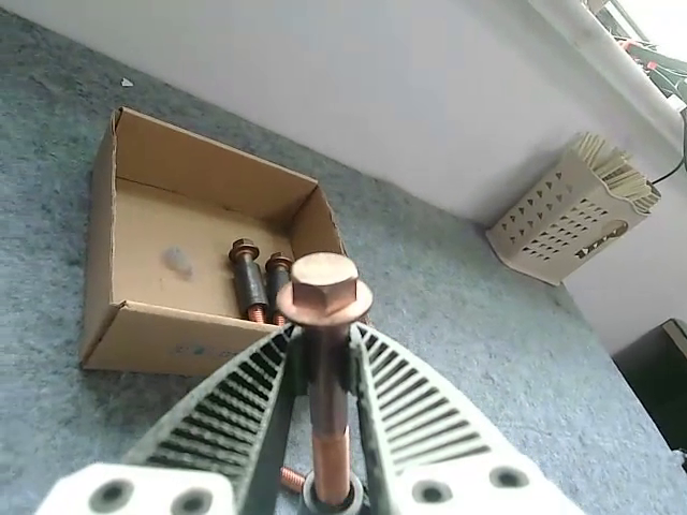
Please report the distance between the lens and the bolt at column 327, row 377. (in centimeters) 11.8 centimeters
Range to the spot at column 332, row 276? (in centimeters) 10.6 centimeters
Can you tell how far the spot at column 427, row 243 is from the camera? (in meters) 0.557 meters
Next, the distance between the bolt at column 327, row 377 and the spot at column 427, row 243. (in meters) 0.453 meters
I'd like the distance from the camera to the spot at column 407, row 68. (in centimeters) 48.3 centimeters
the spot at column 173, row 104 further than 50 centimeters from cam No
